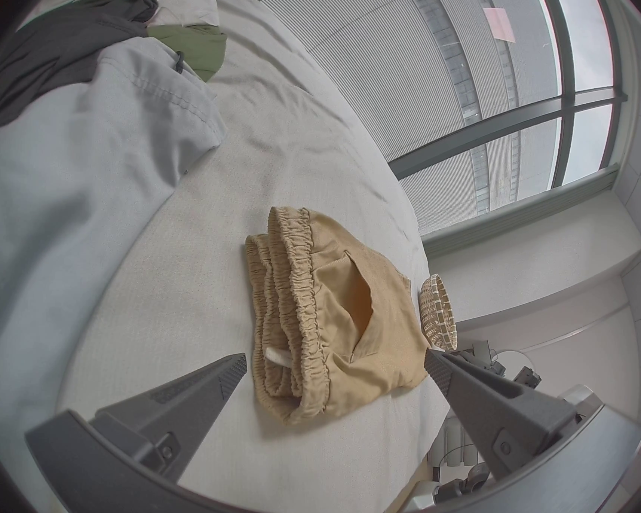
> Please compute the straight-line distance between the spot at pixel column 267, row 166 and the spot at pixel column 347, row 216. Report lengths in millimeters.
169
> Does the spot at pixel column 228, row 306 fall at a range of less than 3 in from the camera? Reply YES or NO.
NO
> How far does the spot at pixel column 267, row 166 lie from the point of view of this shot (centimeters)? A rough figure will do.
20
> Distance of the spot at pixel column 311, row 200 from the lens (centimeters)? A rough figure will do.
26
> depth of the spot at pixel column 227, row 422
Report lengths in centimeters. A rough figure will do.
9
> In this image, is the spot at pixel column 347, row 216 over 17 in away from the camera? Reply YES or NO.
NO
